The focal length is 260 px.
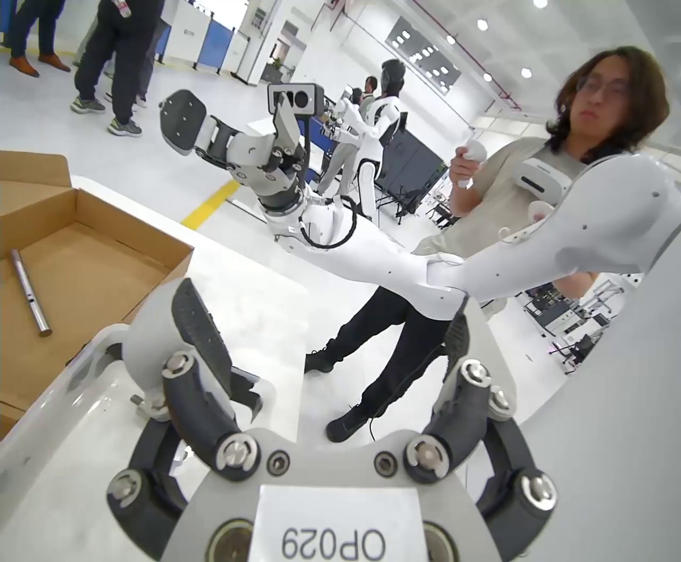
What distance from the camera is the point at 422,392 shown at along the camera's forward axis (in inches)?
69.77

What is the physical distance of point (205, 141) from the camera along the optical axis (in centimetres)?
26.2

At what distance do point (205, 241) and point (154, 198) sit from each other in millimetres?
1382

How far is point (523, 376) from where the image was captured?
112.99 inches

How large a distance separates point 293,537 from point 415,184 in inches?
187.59

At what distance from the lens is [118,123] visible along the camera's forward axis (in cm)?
179.2

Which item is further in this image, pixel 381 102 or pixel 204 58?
pixel 204 58

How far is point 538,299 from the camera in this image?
474.9cm

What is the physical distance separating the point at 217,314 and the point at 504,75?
297.20 inches

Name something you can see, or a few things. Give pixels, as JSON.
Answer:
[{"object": "metal rod", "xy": [32, 300]}]

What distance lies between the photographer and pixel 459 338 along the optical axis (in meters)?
0.103

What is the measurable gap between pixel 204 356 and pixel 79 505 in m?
0.292

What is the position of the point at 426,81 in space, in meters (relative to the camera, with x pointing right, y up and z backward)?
(2.119, 4.527, -5.406)

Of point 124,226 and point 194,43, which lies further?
point 194,43

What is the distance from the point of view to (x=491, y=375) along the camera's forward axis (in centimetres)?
8.4

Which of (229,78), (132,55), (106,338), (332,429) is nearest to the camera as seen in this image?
(106,338)

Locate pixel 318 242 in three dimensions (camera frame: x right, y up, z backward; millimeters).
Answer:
(-19, 68, -398)

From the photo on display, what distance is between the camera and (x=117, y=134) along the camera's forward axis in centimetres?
180.8
